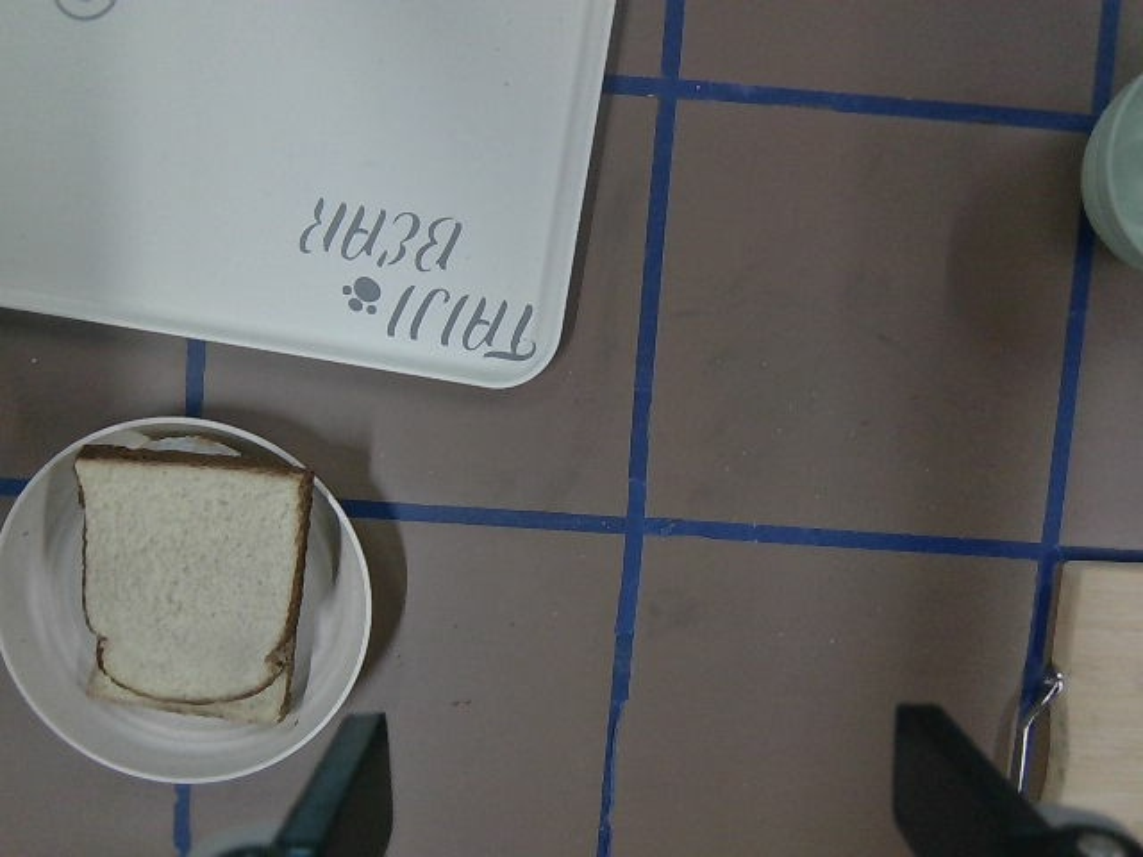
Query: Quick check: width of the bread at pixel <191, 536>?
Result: Roughly 10.6 cm
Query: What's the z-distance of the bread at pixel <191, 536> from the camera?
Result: Roughly 41.4 cm
